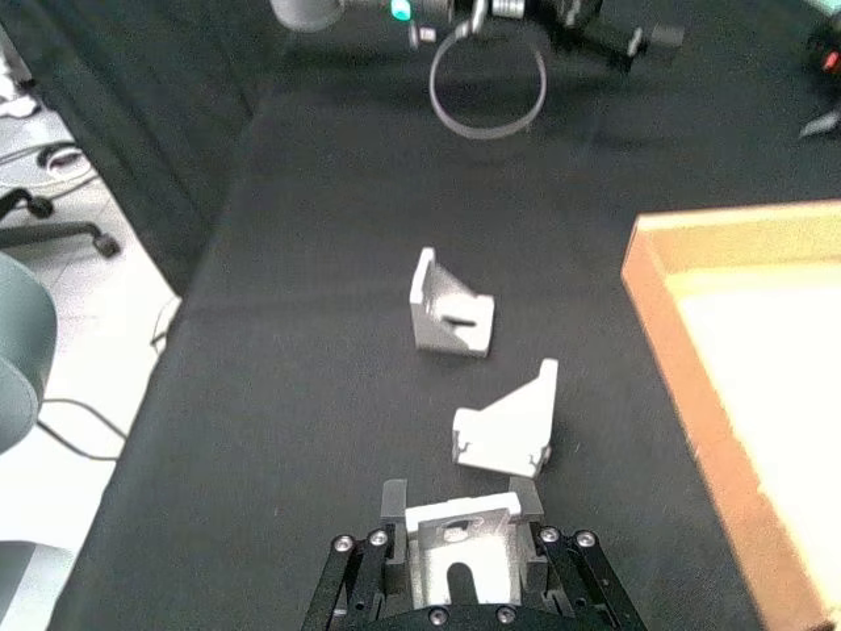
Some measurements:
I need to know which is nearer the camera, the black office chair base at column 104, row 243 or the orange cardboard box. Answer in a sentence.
The nearer one is the orange cardboard box.
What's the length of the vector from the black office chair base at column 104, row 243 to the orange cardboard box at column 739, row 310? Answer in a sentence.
My estimate is 60.4 in.
